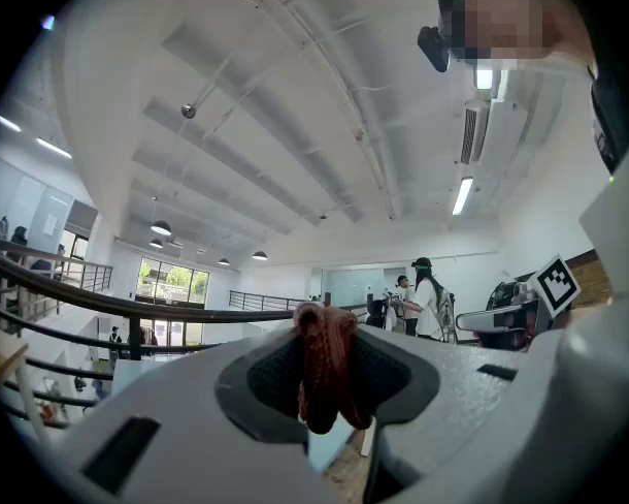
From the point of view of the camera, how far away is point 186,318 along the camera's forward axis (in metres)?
0.73

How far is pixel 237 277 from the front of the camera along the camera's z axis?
726.6 centimetres

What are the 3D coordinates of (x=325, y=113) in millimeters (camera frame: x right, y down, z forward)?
(143, -2137, 1906)

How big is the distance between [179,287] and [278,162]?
6153mm

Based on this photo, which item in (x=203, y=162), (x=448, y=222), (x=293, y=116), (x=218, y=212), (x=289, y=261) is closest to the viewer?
(x=293, y=116)

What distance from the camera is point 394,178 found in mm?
2821

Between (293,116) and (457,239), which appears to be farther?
(457,239)

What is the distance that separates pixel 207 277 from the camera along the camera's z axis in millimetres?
6359

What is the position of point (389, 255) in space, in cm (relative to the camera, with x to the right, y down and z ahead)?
(211.3, 10.7, 412.3)

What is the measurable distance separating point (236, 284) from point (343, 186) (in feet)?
21.75

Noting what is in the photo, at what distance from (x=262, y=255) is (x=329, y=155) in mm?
3721

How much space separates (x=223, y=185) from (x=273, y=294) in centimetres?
424.1

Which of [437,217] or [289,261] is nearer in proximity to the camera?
[437,217]

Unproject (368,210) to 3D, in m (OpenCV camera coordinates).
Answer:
(1.643, -1.277, 4.477)

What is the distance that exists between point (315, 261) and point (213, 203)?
3.74 metres

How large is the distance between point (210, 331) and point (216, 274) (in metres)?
2.50

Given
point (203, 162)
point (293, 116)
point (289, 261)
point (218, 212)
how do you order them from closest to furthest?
1. point (293, 116)
2. point (203, 162)
3. point (218, 212)
4. point (289, 261)

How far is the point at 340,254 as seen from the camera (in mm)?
4914

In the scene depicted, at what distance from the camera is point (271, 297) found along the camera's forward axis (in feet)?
19.11

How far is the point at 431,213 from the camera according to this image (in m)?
3.75

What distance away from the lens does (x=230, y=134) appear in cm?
233.4

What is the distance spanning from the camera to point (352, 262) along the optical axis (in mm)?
4662

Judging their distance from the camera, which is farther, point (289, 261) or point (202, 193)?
point (289, 261)
